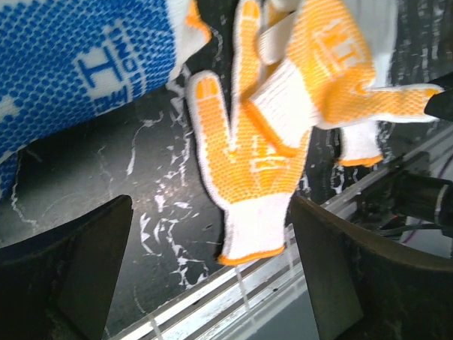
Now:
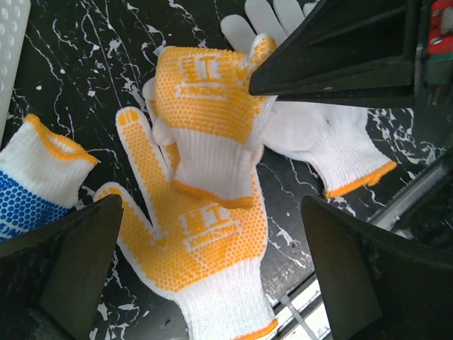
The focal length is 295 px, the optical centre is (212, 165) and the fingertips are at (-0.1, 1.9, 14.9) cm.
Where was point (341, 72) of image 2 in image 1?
out of view
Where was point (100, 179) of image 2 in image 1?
[199, 61]
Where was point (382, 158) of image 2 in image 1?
[377, 150]
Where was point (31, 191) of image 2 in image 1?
[175, 48]
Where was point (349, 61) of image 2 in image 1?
out of view
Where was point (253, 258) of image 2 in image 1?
[287, 193]
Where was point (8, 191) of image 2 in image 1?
[161, 35]
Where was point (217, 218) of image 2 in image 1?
[276, 150]
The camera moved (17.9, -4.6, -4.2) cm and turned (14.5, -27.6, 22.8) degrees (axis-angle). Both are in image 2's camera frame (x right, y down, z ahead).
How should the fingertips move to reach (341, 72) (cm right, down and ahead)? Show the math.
In image 1: out of view, so can't triangulate
Estimated depth: about 13.3 cm
Right of the camera = (x - centre x) * depth / focal length = (341 - 212) * 13.3 / 295 = 5.8 cm
Down from the camera = (y - centre y) * depth / focal length = (72 - 165) * 13.3 / 295 = -4.2 cm
Offset = (right, down, depth) - fingertips = (5.8, -4.2, 13.3) - (-0.1, 1.9, 14.9) = (5.9, -6.1, -1.6) cm
If I closed now, would that point be between the fingertips? no
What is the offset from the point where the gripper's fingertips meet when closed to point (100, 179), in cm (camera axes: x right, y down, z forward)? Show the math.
In image 1: (199, 61)
Lens distortion: small
With the camera's turn undone = (199, 61) rotated by (-14.5, 27.6, -22.8) degrees = (316, 119)
Disparity in x = 316 - 100 = 216 px
Pixels from centre = 316 - 212 = 104 px
Depth = (focal length * move right - pixels from centre * move ahead) / disparity = (295 * 17.9 - 104 * (-4.2)) / 216 = (5280.5 - (-436.8)) / 216 = 5717.3 / 216 = 26.5 cm
Right of the camera = (x - centre x) * depth / focal length = (100 - 212) * 26.5 / 295 = -10.1 cm
Down from the camera = (y - centre y) * depth / focal length = (179 - 165) * 26.5 / 295 = 1.3 cm
Offset = (right, down, depth) - fingertips = (-10.1, 1.3, 26.5) - (-0.1, 1.9, 14.9) = (-10.0, -0.6, 11.6) cm
If I closed now, would that point be between the fingertips? no
